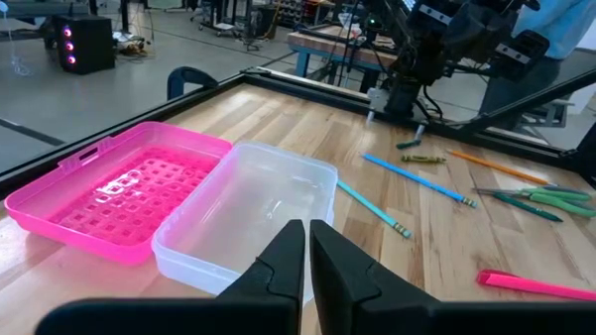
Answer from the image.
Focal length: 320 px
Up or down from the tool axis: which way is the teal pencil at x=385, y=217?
down
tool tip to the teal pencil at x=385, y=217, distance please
approx. 30.7 centimetres
